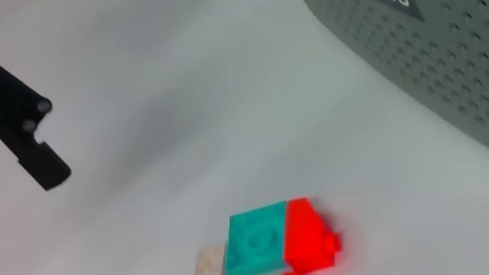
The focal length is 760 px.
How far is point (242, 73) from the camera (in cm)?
46.1
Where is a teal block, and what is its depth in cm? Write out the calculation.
Location: (256, 230)
Opposite edges: (255, 274), (256, 210)
Apparent size = sqrt((256 - 255)^2 + (274 - 210)^2) = 64 px
True size: about 3.1 cm
Distance from the camera = focal length * true size / apparent size = 760 * 3.1 / 64 = 36.8 cm
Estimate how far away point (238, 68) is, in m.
0.465
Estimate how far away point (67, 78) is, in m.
0.544
